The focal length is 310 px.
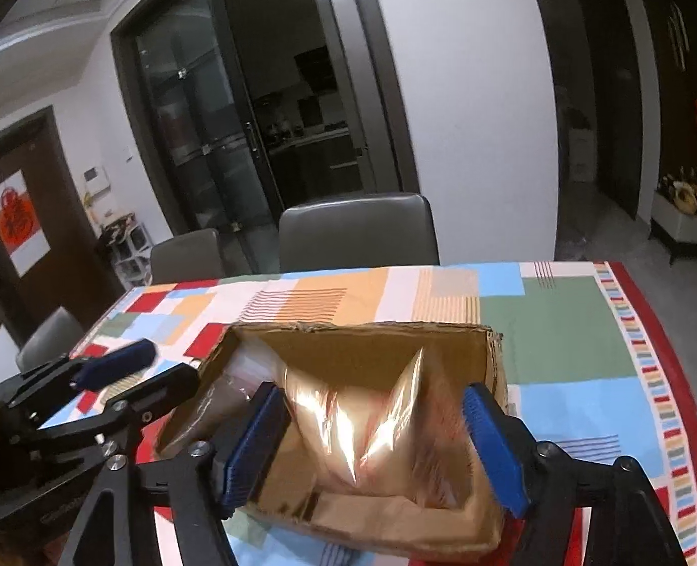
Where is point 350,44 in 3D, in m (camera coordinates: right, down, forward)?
(-0.018, -1.076, 1.097)

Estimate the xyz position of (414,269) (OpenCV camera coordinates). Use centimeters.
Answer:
(11.9, -2.5, 55.7)

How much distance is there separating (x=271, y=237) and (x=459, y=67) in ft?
4.39

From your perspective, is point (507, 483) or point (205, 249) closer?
point (507, 483)

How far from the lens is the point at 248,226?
1783mm

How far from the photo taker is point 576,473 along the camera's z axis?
0.05m

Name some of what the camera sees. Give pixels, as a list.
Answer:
- shiny bag (368, 428)

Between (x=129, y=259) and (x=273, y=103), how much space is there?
2604 millimetres

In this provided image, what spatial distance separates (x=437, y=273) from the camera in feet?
1.75

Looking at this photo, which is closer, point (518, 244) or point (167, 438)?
point (167, 438)

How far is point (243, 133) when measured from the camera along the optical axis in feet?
4.69

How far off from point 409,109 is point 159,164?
154.9 cm

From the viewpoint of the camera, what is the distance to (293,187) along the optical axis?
137.45 inches

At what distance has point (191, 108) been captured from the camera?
1.39m

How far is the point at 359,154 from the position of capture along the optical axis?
149.2 cm

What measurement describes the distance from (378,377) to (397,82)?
1.14 meters

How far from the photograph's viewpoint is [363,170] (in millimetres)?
1530
